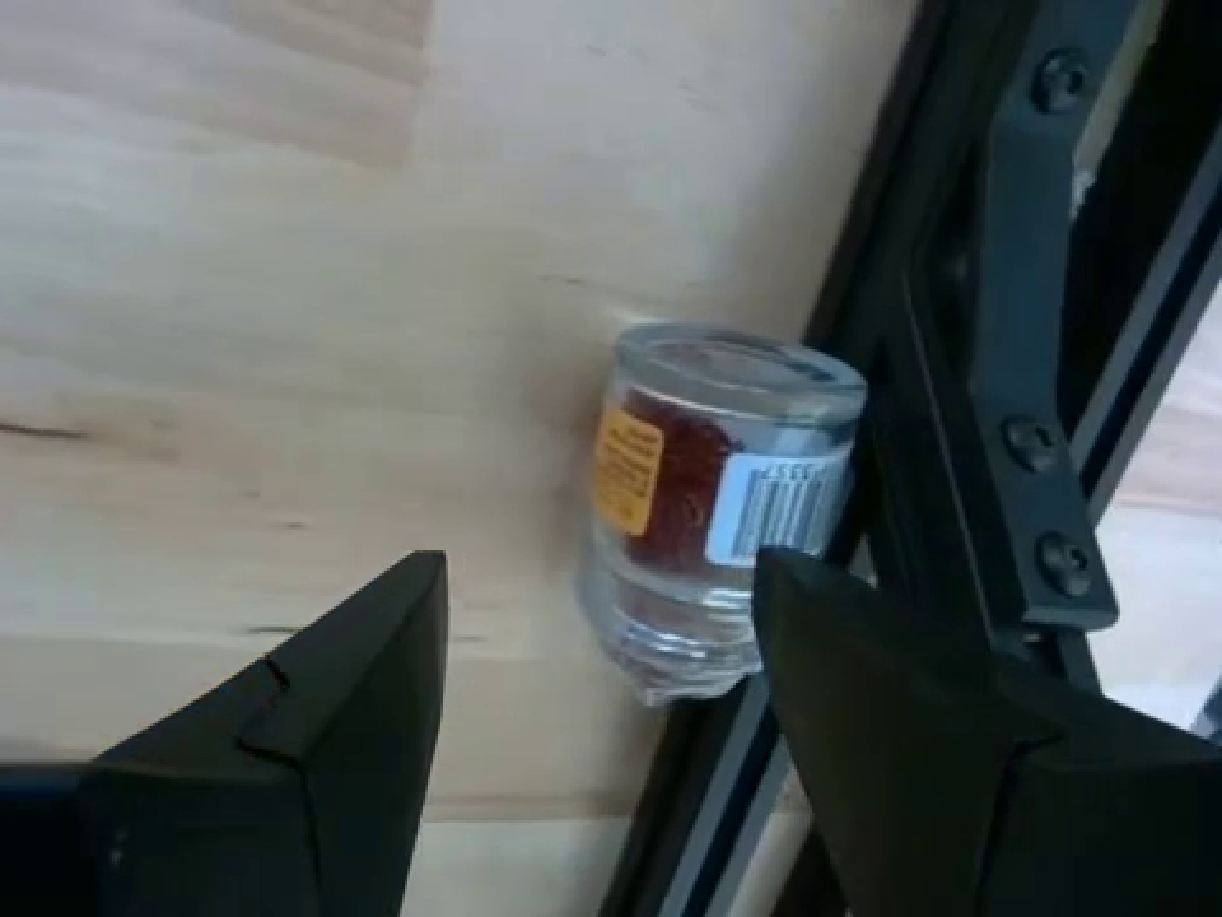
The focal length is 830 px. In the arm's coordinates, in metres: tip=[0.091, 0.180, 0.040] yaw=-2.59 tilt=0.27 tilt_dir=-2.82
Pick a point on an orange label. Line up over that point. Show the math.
Orange label: pixel (627, 472)
Spot straight below the gripper: (524, 441)
Offset right in the image ≈ 0.013 m
Offset up in the image ≈ 0.002 m
Image right, in the arm's axes = (cos(yaw), sin(yaw)) = (cos(-2.59), sin(-2.59)) = (-0.852, -0.524)
Image up, in the arm's axes = (-sin(yaw), cos(yaw)) = (0.524, -0.852)
Move = offset right * image right + offset up * image up = 0.013 * (-0.852, -0.524) + 0.002 * (0.524, -0.852) = (-0.010, -0.009) m
Goal = tip + move = (0.091, 0.180) + (-0.010, -0.009) = (0.081, 0.171) m
Length of the move = sqrt((-0.010)^2 + (-0.009)^2) = 0.013 m
Already lined up (within 0.02 m)? 0.013 < 0.02, so yes
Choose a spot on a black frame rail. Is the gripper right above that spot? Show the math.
Black frame rail: pixel (981, 383)
Spot straight below the gripper: (524, 441)
Offset right in the image ≈ 0.067 m
Offset up in the image ≈ 0.019 m
Image right, in the arm's axes = (cos(yaw), sin(yaw)) = (cos(-2.59), sin(-2.59)) = (-0.852, -0.524)
Image up, in the arm's axes = (-sin(yaw), cos(yaw)) = (0.524, -0.852)
Move = offset right * image right + offset up * image up = 0.067 * (-0.852, -0.524) + 0.019 * (0.524, -0.852) = (-0.047, -0.051) m
Goal = tip + move = (0.091, 0.180) + (-0.047, -0.051) = (0.044, 0.129) m
Length of the move = sqrt((-0.047)^2 + (-0.051)^2) = 0.069 m
Lined up (within 0.02 m)? 0.069 >= 0.02, so no
